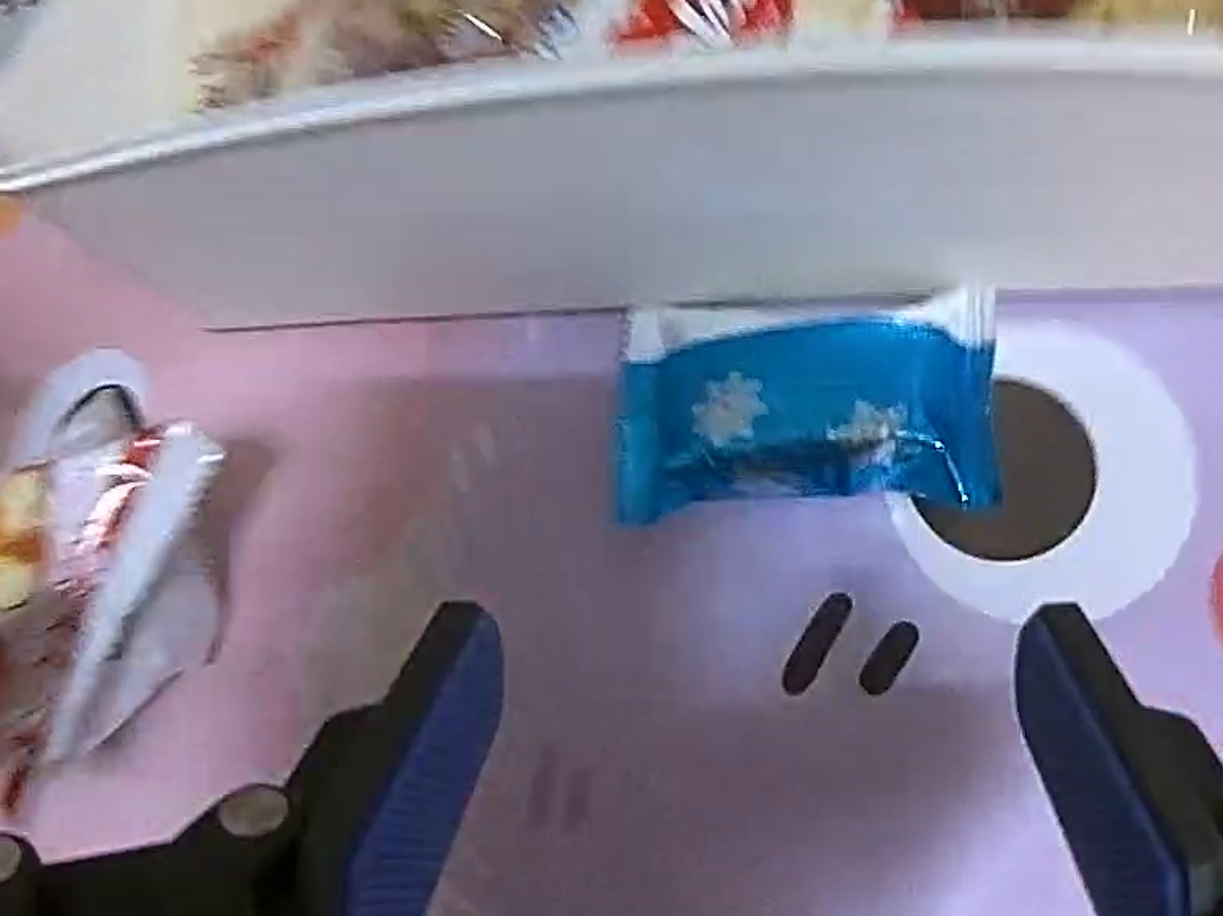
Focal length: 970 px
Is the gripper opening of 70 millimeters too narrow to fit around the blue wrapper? No
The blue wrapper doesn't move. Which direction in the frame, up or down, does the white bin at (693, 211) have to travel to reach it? Down
